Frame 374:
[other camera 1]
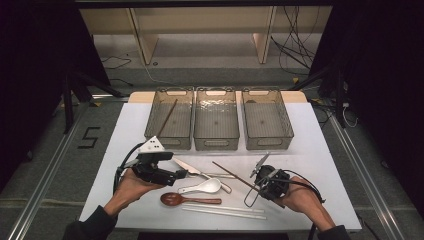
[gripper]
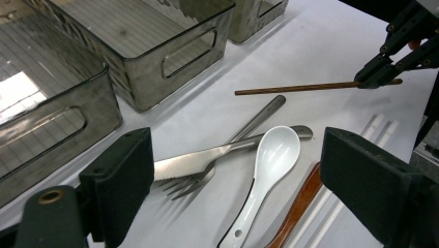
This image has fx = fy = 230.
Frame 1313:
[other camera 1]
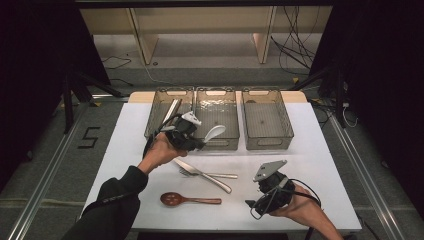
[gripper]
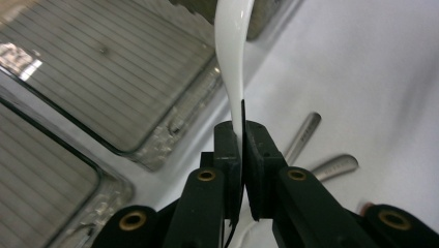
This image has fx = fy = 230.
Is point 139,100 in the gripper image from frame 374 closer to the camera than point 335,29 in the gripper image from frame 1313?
Yes.
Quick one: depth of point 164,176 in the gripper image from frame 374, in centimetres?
19.6
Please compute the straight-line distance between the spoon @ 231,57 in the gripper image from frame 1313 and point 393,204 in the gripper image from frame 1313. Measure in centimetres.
22.7
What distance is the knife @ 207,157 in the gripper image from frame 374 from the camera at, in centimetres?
21.5
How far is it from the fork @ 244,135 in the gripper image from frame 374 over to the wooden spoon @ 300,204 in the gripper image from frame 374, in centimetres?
8.9
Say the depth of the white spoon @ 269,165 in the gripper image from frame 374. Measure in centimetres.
22.2
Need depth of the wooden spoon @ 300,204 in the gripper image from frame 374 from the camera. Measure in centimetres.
20.9
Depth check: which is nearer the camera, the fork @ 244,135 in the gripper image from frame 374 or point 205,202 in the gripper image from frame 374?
point 205,202 in the gripper image from frame 374
